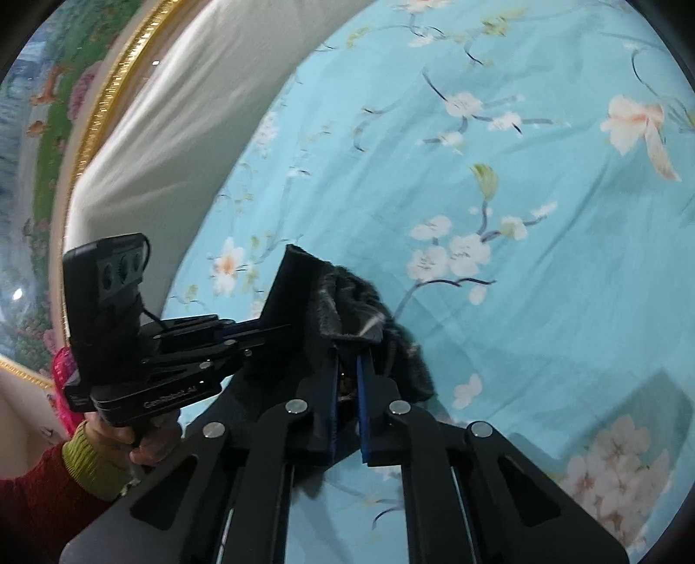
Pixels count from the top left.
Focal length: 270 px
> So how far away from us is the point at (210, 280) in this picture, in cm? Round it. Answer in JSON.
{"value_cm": 43}
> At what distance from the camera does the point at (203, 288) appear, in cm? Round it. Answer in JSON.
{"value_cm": 44}
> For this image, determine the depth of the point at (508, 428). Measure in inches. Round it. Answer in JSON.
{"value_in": 3}
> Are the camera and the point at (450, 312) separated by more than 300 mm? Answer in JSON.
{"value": false}
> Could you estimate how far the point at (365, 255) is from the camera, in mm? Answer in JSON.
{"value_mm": 184}
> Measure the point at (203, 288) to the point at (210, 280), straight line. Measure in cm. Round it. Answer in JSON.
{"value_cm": 3}
